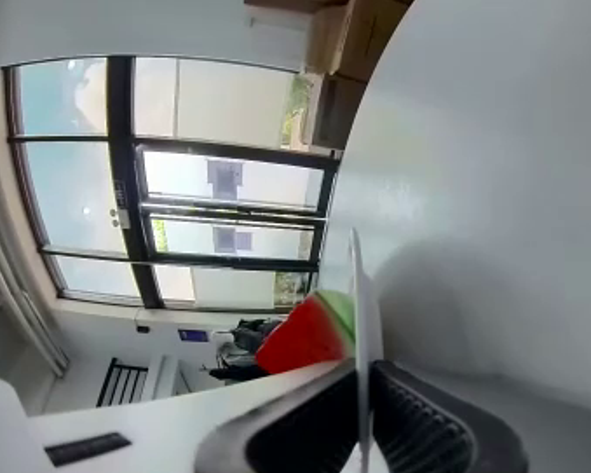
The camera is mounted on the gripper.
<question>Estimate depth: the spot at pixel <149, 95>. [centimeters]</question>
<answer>It's 258.9 centimeters away.</answer>
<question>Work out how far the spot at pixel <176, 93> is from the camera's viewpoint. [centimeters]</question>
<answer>259.7 centimeters.</answer>
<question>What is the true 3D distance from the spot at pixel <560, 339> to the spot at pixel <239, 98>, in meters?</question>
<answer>Roughly 3.061 meters in a straight line.</answer>
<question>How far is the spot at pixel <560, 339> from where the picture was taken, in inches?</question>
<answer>Its depth is about 2.3 inches.</answer>
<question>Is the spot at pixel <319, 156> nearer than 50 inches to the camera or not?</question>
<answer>No</answer>
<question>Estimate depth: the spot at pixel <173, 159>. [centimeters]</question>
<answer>296.4 centimeters.</answer>
